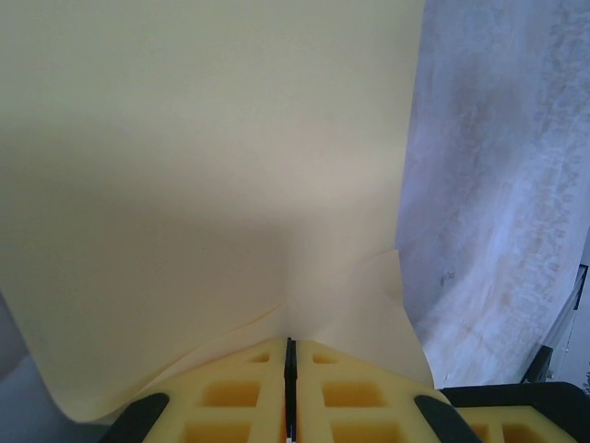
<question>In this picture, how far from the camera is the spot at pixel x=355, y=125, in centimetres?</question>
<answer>9.5 centimetres</answer>
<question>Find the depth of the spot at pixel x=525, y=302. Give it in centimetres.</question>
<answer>29.6 centimetres</answer>
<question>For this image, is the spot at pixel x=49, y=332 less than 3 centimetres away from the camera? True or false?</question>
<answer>false</answer>
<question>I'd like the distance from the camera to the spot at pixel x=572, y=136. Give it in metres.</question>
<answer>0.279 metres</answer>
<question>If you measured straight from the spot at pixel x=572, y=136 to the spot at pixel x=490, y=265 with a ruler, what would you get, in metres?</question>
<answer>0.158 metres</answer>
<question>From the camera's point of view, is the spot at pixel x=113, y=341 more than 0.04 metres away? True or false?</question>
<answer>true</answer>
